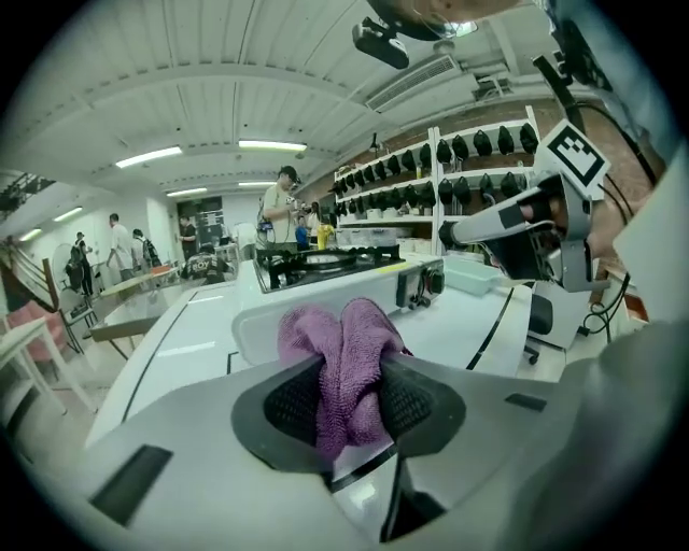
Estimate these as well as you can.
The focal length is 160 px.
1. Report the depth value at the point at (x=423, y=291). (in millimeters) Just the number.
242
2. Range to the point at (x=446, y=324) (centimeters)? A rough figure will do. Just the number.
21
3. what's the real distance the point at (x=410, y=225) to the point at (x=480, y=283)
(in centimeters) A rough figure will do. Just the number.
241
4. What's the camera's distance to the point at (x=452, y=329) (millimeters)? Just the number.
198
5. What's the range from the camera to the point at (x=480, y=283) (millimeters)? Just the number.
273
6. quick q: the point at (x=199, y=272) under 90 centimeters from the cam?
No.
